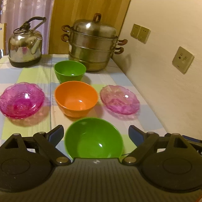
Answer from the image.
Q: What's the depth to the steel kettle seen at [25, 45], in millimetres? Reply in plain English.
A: Along the camera's viewing axis, the steel kettle seen at [25, 45] is 466 mm out.
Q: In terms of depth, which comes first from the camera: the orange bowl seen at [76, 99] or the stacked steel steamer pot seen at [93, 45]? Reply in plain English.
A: Of the orange bowl seen at [76, 99] and the stacked steel steamer pot seen at [93, 45], the camera is closer to the orange bowl.
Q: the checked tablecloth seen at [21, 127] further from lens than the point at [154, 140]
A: Yes
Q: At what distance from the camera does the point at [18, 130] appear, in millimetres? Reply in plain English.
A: The point at [18, 130] sits 296 mm from the camera.
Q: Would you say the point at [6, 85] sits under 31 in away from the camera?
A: Yes
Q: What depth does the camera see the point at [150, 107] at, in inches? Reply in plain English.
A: Looking through the camera, the point at [150, 107] is about 22.1 in away.
